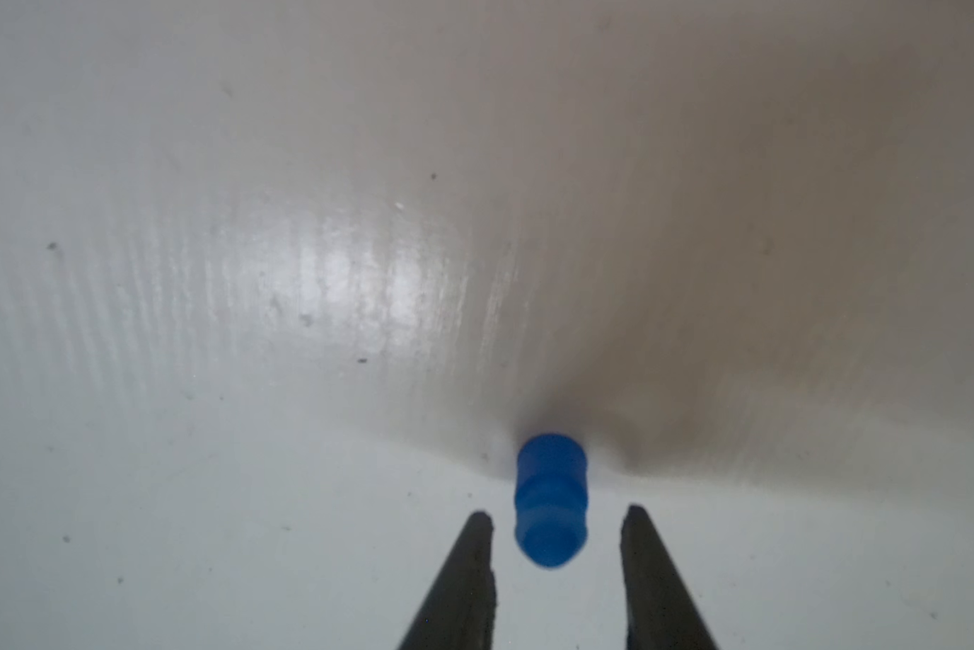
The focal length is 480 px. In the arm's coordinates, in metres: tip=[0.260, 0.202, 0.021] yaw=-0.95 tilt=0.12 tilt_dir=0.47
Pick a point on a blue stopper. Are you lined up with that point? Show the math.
Blue stopper: pixel (552, 462)
Spot straight below the gripper: (549, 540)
Error right in the image: about 0.001 m
Error up in the image: about 0.010 m
Image right, in the arm's axes = (cos(yaw), sin(yaw)) = (cos(-0.95), sin(-0.95)) = (0.582, -0.813)
Image up, in the arm's axes = (-sin(yaw), cos(yaw)) = (0.813, 0.582)
Move = error right * image right + error up * image up = 0.001 * (0.582, -0.813) + 0.010 * (0.813, 0.582) = (0.009, 0.005) m
New position = tip + move = (0.260, 0.202) + (0.009, 0.005) = (0.269, 0.207) m
Length of the move = sqrt(0.009^2 + 0.005^2) = 0.010 m
Lined up (within 0.02 m)? 0.010 < 0.02, so yes
